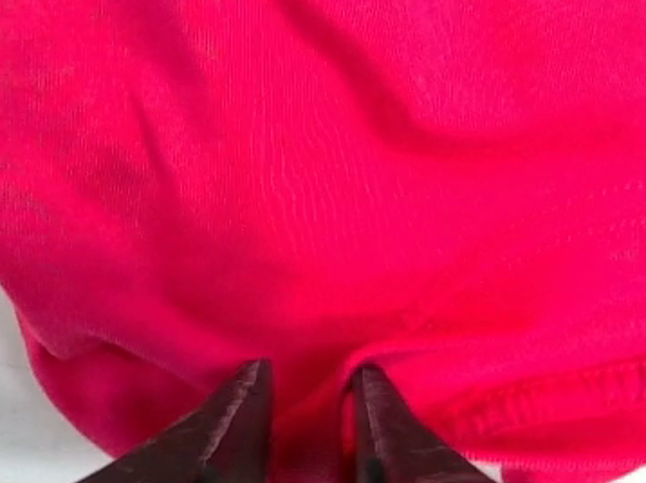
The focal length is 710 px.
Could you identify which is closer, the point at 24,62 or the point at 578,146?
the point at 24,62

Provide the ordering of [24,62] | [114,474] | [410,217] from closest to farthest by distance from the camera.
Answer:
[114,474] → [24,62] → [410,217]

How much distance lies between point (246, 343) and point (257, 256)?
20 millimetres

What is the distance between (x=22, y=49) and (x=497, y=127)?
8.3 centimetres

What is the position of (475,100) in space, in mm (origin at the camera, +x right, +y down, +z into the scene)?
(27, -25, 129)

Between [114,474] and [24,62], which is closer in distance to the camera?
[114,474]

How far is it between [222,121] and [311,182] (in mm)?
19

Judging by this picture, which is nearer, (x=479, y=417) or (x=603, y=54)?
(x=603, y=54)

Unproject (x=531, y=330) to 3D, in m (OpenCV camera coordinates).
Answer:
(0.045, 0.019, 0.150)

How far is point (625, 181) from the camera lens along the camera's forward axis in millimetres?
144

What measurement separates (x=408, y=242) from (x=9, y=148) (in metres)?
0.074

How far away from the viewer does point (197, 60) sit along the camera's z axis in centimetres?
12.2

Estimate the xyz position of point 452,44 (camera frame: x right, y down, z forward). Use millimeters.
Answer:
(23, -34, 126)

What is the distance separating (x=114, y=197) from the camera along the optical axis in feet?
0.421

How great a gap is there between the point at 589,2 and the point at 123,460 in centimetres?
10.6

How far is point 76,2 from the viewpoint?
11.9 cm

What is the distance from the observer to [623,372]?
15.9 cm

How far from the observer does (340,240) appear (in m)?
0.137

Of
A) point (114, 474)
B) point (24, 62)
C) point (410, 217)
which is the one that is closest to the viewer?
point (114, 474)

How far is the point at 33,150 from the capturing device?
12.3cm

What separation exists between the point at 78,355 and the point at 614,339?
115 millimetres

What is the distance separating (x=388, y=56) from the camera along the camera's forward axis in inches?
4.87

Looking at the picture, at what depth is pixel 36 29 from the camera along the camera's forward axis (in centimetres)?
11.8
